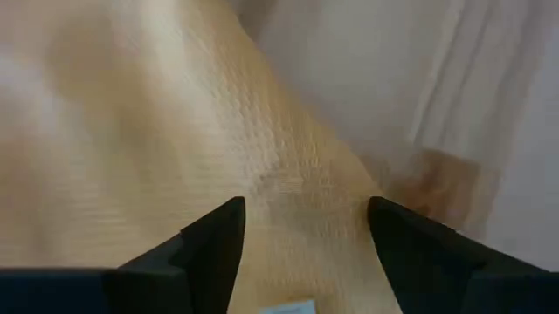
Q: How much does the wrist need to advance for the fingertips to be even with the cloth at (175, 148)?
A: 2.6 centimeters
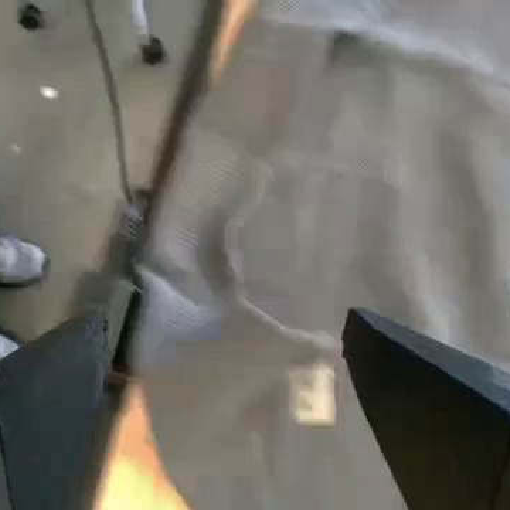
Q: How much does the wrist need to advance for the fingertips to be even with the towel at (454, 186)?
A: 16.0 centimeters
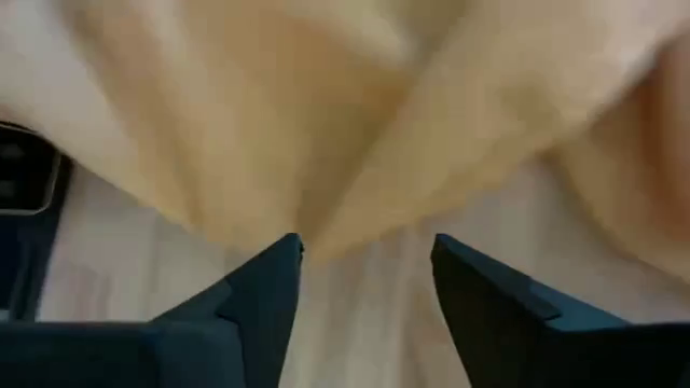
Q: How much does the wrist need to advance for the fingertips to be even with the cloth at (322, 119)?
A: 8.5 centimeters
